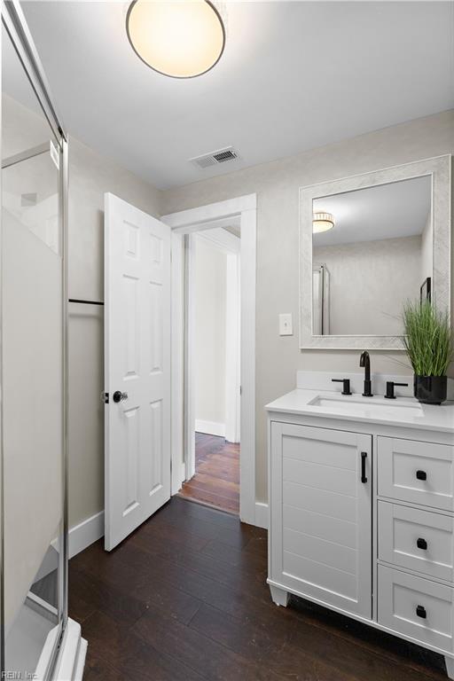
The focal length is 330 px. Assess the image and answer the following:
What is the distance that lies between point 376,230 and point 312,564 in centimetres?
169

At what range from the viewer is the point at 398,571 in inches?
49.0

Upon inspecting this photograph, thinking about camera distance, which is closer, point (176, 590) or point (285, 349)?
point (176, 590)

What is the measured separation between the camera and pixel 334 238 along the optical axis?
1925 mm

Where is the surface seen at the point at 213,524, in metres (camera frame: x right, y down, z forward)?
(-0.09, 1.19, 2.12)

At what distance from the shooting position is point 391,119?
5.53ft

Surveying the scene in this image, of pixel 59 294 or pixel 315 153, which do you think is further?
pixel 315 153

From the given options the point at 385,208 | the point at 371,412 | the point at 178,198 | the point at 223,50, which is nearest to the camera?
the point at 223,50

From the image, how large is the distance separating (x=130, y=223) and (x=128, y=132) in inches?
19.0

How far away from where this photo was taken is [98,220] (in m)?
2.00

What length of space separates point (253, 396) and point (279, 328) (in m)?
0.48

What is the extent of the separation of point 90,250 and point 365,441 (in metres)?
1.78

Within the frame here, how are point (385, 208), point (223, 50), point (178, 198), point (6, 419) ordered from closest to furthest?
point (6, 419)
point (223, 50)
point (385, 208)
point (178, 198)

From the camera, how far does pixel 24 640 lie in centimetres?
91

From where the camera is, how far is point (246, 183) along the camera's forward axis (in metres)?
2.17

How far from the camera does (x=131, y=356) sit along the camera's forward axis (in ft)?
6.70

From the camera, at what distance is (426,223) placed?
168 cm

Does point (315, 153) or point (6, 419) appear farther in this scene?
point (315, 153)

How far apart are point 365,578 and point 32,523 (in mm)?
1238

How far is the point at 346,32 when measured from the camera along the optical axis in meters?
1.20

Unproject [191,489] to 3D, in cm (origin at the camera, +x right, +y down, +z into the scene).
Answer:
(-28, 118, 260)

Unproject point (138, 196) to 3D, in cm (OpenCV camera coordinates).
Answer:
(-63, -102, 233)

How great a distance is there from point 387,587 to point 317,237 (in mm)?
1721
